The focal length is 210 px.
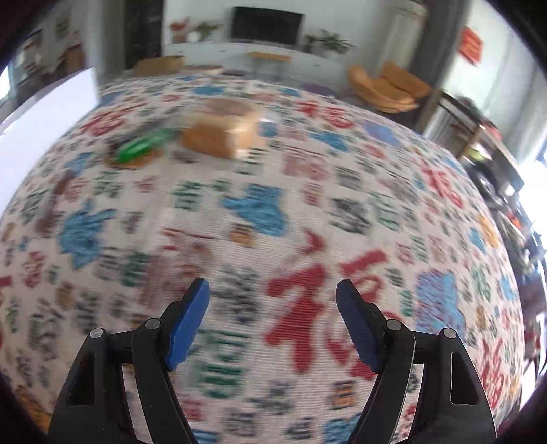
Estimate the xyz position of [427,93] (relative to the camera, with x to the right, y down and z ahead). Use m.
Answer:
(1.619, -1.375, 1.383)

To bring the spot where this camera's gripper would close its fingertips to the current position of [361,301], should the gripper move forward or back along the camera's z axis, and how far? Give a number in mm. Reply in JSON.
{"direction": "back", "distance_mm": 45}

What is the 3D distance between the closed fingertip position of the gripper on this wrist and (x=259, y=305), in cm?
2.3

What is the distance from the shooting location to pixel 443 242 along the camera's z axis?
8.38 inches

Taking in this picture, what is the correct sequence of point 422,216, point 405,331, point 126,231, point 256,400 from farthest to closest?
point 422,216
point 126,231
point 256,400
point 405,331

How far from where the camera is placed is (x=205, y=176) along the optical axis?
206 millimetres

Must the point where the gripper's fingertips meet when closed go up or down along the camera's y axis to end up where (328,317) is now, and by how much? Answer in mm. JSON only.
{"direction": "down", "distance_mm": 31}

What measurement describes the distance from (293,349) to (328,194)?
15.8cm

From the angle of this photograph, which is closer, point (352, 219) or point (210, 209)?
point (210, 209)

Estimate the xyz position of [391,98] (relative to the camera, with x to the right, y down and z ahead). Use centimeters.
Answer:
(107.4, -113.1, 138.9)

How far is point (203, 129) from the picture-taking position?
187mm

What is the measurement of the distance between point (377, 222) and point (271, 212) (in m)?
0.117

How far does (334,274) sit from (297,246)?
3.9 cm

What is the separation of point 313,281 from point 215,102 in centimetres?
22.2

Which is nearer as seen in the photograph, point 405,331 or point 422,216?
point 405,331

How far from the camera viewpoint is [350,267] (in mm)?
171

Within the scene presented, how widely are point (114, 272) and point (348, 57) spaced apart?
9.831 feet

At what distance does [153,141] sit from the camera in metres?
0.216

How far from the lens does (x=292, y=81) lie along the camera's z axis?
2150 mm

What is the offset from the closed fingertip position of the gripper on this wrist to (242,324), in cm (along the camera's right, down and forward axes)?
(-2.0, 2.9, 0.1)

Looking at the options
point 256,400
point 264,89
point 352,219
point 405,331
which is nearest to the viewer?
point 405,331

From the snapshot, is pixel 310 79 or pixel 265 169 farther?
pixel 310 79

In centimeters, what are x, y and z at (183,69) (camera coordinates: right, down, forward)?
(-108.6, -195.9, 192.8)

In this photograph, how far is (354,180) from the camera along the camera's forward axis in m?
0.244

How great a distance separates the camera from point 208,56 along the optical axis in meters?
1.972

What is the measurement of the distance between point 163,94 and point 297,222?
15.23 inches

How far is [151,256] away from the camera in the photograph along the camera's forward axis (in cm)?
14.6
